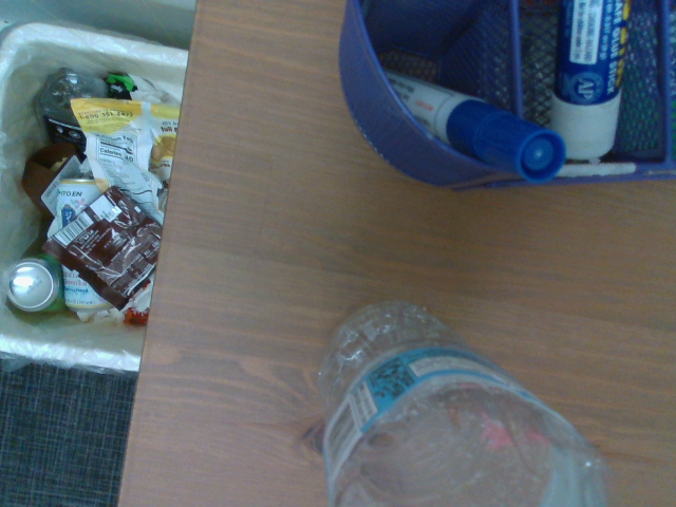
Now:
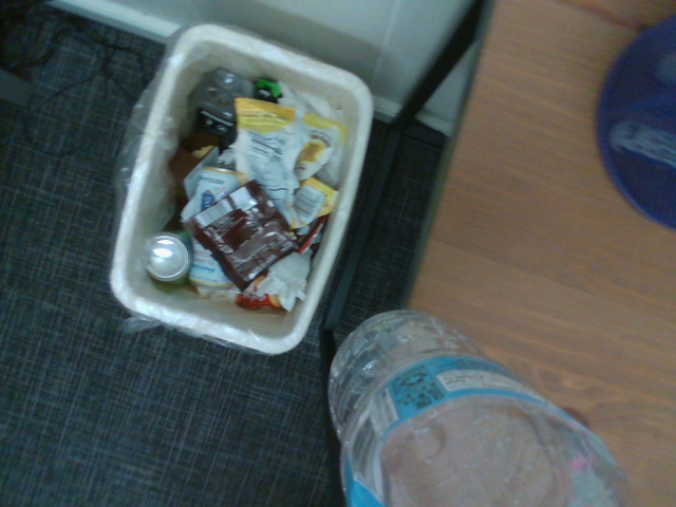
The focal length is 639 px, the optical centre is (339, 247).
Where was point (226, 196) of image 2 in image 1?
[85, 209]
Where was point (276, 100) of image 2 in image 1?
[128, 95]
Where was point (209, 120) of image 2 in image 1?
[59, 128]
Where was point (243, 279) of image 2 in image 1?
[121, 295]
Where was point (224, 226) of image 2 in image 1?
[89, 241]
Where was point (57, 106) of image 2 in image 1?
out of view
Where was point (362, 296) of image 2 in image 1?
hidden
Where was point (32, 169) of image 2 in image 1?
out of view
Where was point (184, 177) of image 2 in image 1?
[40, 195]
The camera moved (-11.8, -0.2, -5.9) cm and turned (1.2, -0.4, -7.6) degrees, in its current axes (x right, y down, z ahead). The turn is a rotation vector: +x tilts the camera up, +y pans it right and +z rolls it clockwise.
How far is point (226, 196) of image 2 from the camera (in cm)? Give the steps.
Same point in image 1: (85, 209)
Lens distortion: small
Corrected for the turn = (85, 209) rotated by (-1.2, 0.4, 7.6) degrees = (97, 190)
Parallax in x = 97 − 226 = -129 px
Pixels from centre = 97 − 339 = -242 px
Depth = (focal length × move right − pixels from centre × move ahead) / parallax = (639 × (-11.8) − (-242) × (-5.9)) / (-129) = (-7540.2 − 1427.8) / (-129) = -8968 / (-129) = 69.5 cm
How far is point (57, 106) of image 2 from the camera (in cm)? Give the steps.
Same point in image 1: out of view, so can't triangulate
Depth by eye ≈ 101.2 cm
